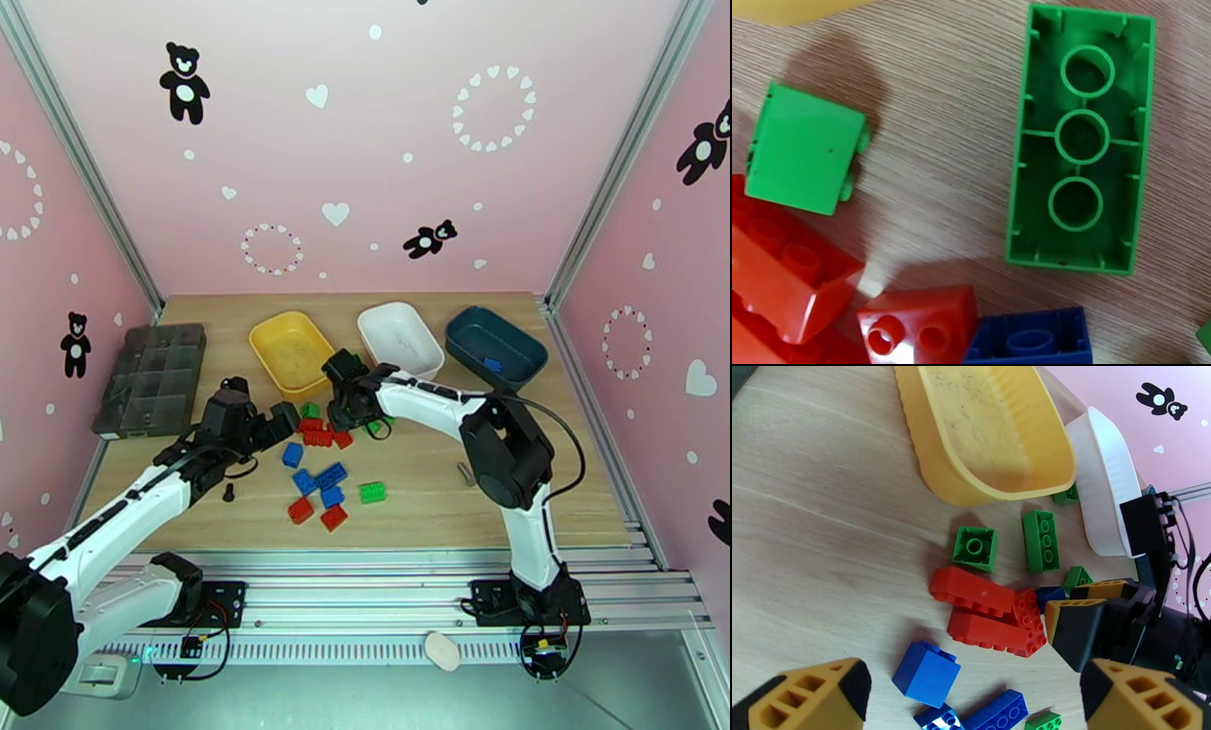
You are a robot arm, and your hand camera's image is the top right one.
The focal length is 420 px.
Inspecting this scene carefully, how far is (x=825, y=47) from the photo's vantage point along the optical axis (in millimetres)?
130

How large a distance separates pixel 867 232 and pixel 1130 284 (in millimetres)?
83

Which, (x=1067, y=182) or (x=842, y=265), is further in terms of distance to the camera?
(x=842, y=265)

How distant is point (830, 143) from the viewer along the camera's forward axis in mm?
113

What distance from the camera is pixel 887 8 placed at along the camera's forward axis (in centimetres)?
12.5

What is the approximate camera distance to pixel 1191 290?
4.37 inches

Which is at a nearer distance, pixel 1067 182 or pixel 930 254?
pixel 1067 182

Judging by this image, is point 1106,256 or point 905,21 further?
point 905,21

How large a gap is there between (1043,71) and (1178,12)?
51 mm

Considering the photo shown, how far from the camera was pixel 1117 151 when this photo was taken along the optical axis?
0.323 feet

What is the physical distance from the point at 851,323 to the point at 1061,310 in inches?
2.78

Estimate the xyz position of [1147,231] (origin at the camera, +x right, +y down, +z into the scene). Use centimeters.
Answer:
(5.1, 1.4, 11.3)

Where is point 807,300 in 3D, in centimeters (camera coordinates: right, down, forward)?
(-4.5, 3.1, 10.2)

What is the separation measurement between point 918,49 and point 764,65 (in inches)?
2.47

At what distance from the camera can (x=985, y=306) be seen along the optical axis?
0.124 m

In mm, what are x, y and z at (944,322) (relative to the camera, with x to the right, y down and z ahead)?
(-8, 37, 107)

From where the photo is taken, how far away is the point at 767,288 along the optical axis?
10.4cm

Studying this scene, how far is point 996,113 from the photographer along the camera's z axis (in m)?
0.120

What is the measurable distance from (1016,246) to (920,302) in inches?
1.30

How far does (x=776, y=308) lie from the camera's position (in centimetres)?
10.4

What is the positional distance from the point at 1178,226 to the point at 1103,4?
0.070 metres
